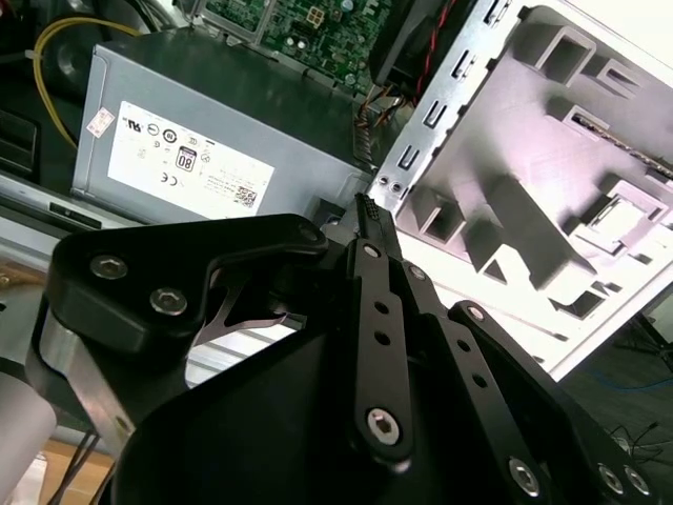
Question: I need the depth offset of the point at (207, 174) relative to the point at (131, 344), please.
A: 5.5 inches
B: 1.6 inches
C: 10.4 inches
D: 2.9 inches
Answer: A: 5.5 inches

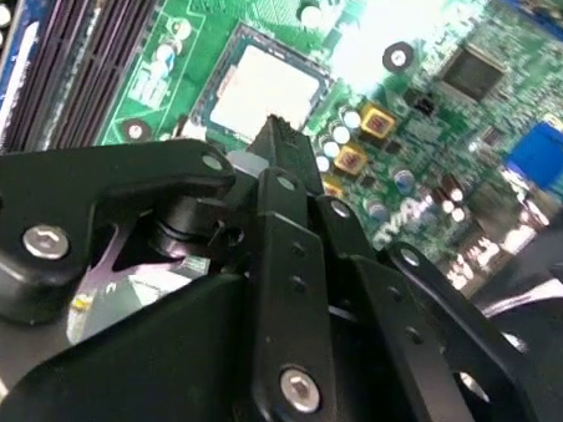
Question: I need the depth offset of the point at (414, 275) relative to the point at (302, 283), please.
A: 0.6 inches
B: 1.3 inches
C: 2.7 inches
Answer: B: 1.3 inches

